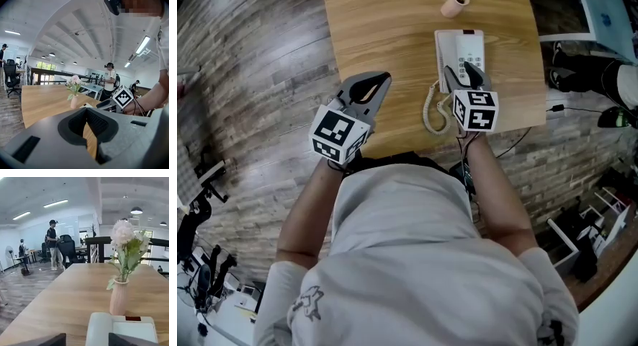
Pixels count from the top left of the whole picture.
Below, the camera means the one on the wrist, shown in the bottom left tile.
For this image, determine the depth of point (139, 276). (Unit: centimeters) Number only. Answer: 60.4
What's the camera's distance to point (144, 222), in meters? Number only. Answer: 5.810
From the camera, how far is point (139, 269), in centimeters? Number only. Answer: 73.3
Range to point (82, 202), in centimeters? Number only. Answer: 499.0
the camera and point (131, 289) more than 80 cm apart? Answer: no
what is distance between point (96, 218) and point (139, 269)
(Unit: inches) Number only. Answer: 204.3
